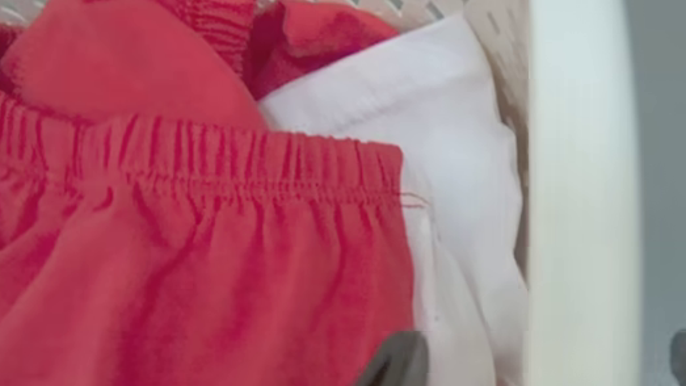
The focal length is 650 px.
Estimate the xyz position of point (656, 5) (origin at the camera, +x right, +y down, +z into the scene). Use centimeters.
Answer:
(10.5, -6.6, 21.1)

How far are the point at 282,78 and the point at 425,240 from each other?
62 mm

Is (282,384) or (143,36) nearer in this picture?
(282,384)

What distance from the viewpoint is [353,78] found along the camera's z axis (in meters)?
0.177

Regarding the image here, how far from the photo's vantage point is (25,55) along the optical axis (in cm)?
19.7

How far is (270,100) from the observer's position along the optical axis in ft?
0.595

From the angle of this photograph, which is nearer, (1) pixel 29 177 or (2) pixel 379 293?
(2) pixel 379 293

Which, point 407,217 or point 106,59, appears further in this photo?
point 106,59

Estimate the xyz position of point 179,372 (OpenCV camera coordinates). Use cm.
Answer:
(-3.5, 3.9, 15.0)

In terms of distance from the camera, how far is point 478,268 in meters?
0.151

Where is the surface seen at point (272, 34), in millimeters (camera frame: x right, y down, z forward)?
(-17, -41, 190)

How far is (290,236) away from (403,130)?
4.1 centimetres

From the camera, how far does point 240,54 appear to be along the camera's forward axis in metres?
0.184

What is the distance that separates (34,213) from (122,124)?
0.120ft

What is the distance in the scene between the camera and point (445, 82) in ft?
0.553

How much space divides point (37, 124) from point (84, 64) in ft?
0.061

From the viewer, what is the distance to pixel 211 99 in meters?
0.169

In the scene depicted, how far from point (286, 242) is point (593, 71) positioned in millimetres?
98

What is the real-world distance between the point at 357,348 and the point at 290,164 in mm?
45

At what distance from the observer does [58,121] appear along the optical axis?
184 millimetres

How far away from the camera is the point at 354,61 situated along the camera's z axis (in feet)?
0.591
